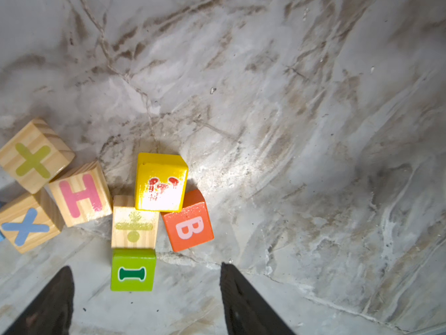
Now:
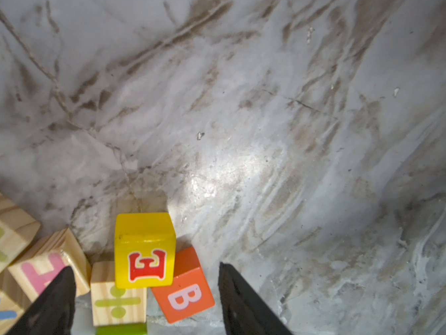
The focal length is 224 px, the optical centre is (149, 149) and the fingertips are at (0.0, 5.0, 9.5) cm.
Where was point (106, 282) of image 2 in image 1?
[126, 207]
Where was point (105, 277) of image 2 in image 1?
[125, 204]
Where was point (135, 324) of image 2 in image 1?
[146, 249]
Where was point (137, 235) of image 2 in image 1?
[157, 164]
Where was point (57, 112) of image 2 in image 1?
[100, 57]
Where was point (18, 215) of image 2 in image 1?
[59, 142]
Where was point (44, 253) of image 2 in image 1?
[79, 174]
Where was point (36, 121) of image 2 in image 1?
[82, 63]
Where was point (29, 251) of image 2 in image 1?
[65, 175]
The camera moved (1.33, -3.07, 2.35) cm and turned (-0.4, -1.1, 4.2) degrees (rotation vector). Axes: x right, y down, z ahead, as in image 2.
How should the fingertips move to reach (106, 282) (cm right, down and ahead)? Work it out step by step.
Same point in image 1: (126, 207)
Lens distortion: small
Corrected for the turn = (126, 207) rotated by (0.4, 1.1, -4.2) degrees = (135, 207)
Disparity in y = 207 - 282 = -75 px
Pixels from centre = 207 - 149 = 58 px
Depth = (focal length * move down - pixels from centre * move ahead) / disparity = (224 * (-3.07) - 58 * 2.35) / (-75) = (-687.68 - 136.3) / (-75) = -823.98 / (-75) = 11.0 cm
Right of the camera ~ -2.1 cm
Down from the camera ~ 6.1 cm
From the fingertips = (right, down, depth) - fingertips = (-2.1, 6.1, 11.0) - (0.0, 5.0, 9.5) = (-2.1, 1.1, 1.5) cm
If I closed now, would that point be between the fingertips? maybe
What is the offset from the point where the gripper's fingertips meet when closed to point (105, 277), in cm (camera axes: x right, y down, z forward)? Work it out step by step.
Same point in image 1: (125, 204)
Lens distortion: small
Corrected for the turn = (125, 204) rotated by (0.4, 1.1, -4.2) degrees = (133, 204)
Disparity in y = 204 - 277 = -73 px
Pixels from centre = 204 - 149 = 55 px
Depth = (focal length * move down - pixels from centre * move ahead) / disparity = (224 * (-3.07) - 55 * 2.35) / (-73) = (-687.68 - 129.25) / (-73) = -816.93 / (-73) = 11.2 cm
Right of the camera ~ -2.2 cm
Down from the camera ~ 6.0 cm
From the fingertips = (right, down, depth) - fingertips = (-2.2, 6.0, 11.2) - (0.0, 5.0, 9.5) = (-2.2, 1.0, 1.7) cm
If I closed now, would that point be between the fingertips? maybe
